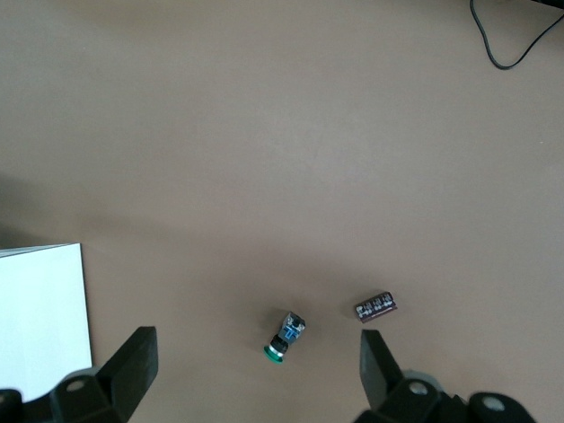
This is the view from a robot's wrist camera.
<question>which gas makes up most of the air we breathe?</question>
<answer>nitrogen</answer>
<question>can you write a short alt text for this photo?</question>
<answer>two small objects lie on a plain beige surface in front of a robot gripper's dark fingers.</answer>
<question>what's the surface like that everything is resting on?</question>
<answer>it's a smooth, plain beige or tan surface.</answer>
<question>What's the as-the-crow-flies distance from the small dark cylinder at (374, 307) to the point at (285, 336) (centimetres)?</question>
<answer>I'd say 15.2 cm.</answer>
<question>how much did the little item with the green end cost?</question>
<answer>can't tell its price from a photo</answer>
<question>I'd like the distance from the camera to the point at (285, 336). Give it in centimetres.</question>
<answer>Depth: 56.0 cm.</answer>
